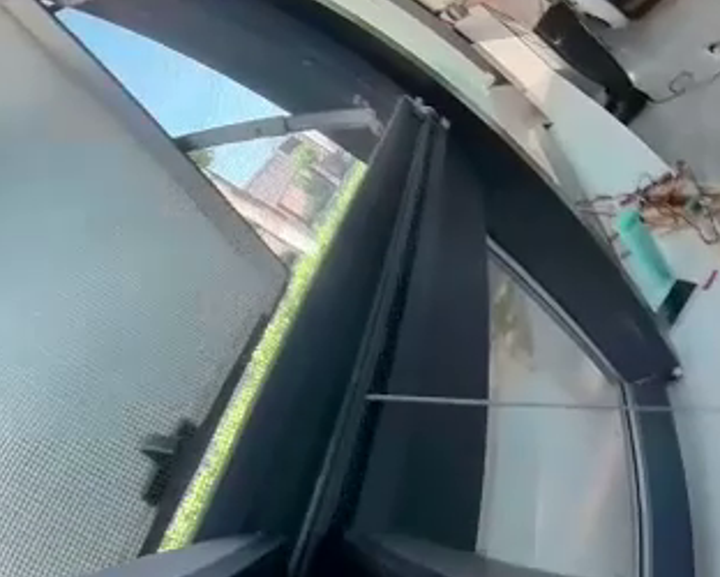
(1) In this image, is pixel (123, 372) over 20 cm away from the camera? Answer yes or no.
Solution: yes
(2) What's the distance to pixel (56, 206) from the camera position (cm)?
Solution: approximately 36.7 cm
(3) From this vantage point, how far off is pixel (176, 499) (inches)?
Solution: approximately 13.7 in
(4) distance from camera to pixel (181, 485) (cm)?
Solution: approximately 36.1 cm
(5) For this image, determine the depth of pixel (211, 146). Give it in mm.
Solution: approximately 516 mm
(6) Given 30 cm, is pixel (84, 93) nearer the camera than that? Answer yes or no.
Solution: no
